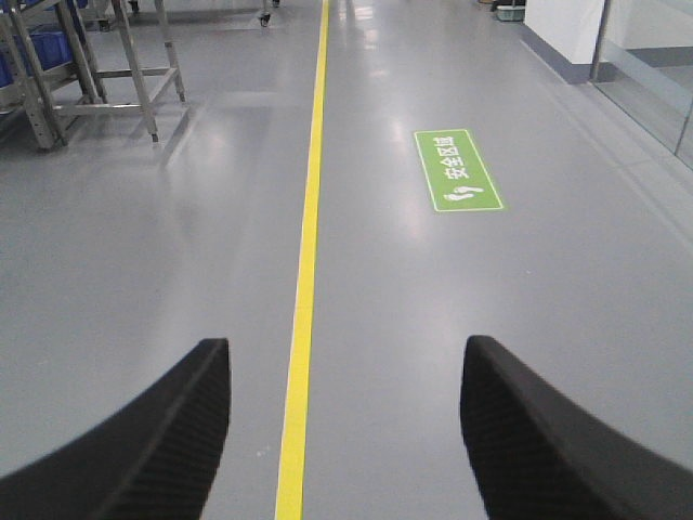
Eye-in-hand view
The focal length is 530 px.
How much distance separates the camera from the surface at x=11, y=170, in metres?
2.545 metres
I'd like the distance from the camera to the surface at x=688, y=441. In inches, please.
48.6 inches
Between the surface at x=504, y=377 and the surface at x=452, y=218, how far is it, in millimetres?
1986 millimetres
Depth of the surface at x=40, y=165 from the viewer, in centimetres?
257.8 centimetres
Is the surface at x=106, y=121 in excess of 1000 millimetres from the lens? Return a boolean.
true
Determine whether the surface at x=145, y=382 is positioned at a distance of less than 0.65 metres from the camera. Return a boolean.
false
